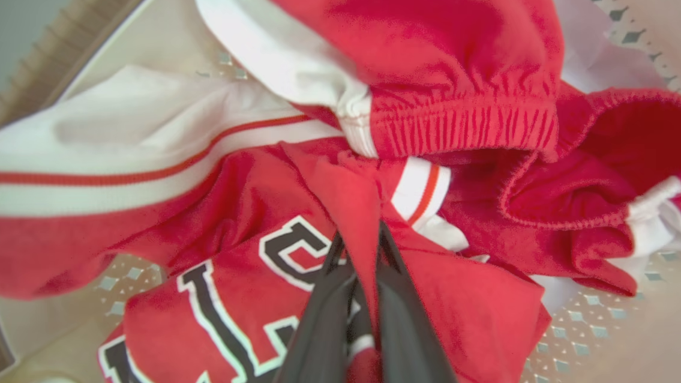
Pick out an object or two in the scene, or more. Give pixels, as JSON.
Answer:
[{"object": "jersey", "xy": [213, 265]}, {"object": "shorts", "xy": [453, 54]}]

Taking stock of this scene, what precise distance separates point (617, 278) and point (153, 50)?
21.9 cm

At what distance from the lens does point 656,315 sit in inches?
4.28

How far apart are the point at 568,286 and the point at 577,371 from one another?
43 mm

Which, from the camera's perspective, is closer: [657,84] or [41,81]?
[41,81]

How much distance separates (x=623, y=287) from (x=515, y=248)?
5.2 cm

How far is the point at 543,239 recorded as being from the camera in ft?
0.42

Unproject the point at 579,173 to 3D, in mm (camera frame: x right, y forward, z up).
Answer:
(101, 117, 8)

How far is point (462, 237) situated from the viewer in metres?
0.13

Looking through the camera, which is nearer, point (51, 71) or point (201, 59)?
point (51, 71)

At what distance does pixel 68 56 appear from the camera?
3.96 inches

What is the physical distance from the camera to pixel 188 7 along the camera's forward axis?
11.3 centimetres

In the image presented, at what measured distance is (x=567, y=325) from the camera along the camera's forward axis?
0.14 meters

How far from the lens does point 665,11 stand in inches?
4.17

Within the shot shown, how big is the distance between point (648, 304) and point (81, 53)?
0.805 feet

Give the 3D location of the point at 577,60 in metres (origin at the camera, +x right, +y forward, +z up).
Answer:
(0.124, 0.145, 0.069)

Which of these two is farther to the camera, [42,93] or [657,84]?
[657,84]

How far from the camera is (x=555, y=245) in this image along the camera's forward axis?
12.8cm
